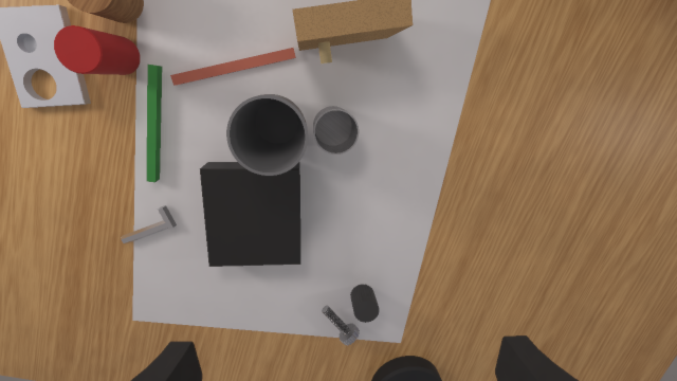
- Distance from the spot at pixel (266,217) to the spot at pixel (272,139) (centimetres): 8cm
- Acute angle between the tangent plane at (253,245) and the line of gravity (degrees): 90 degrees
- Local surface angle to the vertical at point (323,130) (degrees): 89 degrees
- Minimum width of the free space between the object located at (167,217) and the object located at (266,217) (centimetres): 3cm
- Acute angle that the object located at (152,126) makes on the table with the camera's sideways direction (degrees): 81 degrees
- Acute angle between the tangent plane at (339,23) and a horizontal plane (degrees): 0 degrees
